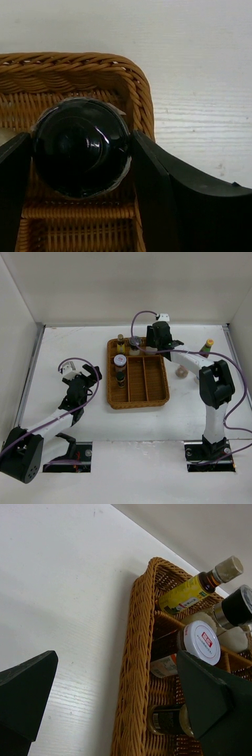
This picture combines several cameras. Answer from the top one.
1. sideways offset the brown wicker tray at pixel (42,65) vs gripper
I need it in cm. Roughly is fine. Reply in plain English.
The lateral shift required before the jaws line up with the brown wicker tray at pixel (42,65) is 4 centimetres to the left.
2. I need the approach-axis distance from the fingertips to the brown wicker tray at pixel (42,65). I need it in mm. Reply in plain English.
Counting only the direction the gripper points, the brown wicker tray at pixel (42,65) is ahead of the jaw tips by 87 millimetres.
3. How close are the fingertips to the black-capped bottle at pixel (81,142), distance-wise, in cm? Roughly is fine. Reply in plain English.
Right now, the black-capped bottle at pixel (81,142) is 2 centimetres from the gripper tips.
